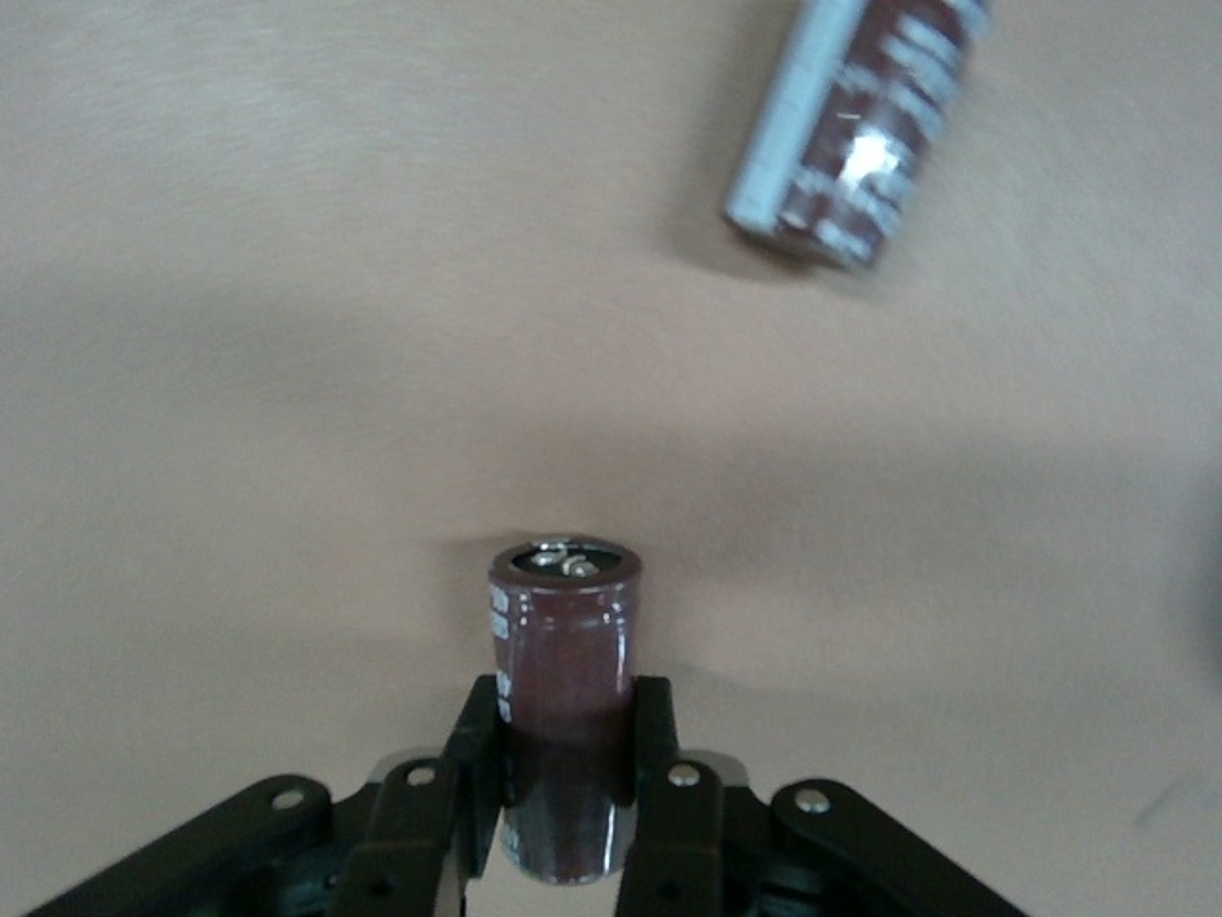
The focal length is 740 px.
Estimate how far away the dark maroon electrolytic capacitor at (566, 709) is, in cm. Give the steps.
Real span ≈ 2.5 cm
Edges: (499, 709), (631, 709)
Span in the image = 631 - 499 = 132 px
Depth = focal length × real span / span in the image = 740 × 2.5 / 132 = 14.0 cm
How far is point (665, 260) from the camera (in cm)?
14.8
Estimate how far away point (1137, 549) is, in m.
0.165
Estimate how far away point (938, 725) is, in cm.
17.4
